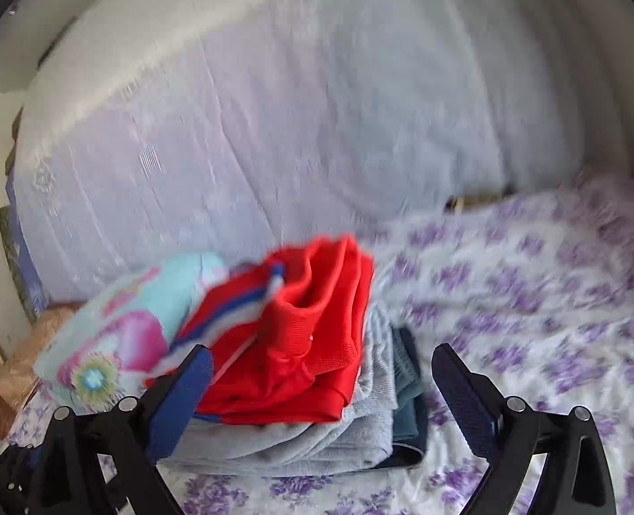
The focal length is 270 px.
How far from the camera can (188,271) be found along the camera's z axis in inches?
20.07

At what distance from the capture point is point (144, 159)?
0.514 m

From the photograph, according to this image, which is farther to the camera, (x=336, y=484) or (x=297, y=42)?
(x=297, y=42)

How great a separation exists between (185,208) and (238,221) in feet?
0.433

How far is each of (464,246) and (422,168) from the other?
143 mm

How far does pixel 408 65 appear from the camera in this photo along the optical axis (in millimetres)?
354

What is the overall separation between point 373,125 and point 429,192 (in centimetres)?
14.6

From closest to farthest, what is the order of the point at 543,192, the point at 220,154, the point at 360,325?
the point at 360,325 → the point at 543,192 → the point at 220,154

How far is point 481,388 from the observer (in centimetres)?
7.0

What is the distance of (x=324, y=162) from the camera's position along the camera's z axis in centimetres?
46.1

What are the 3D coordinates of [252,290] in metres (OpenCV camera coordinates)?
(-0.060, 0.030, 0.246)

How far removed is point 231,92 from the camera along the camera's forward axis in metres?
0.452

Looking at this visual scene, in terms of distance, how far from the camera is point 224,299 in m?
0.266

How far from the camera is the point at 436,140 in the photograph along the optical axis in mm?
385

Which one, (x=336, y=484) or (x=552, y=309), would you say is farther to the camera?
(x=552, y=309)

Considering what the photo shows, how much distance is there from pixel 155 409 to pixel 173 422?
1.1 cm

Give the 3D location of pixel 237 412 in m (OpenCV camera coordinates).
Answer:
(-0.061, 0.114, 0.174)

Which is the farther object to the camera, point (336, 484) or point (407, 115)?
point (407, 115)

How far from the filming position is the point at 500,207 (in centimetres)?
37.8

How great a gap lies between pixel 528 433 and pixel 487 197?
1.513 feet

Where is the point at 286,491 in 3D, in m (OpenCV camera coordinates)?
(-0.030, 0.216, 0.184)

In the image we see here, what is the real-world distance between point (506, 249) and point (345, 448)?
363 millimetres

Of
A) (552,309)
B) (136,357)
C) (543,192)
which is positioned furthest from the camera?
(543,192)
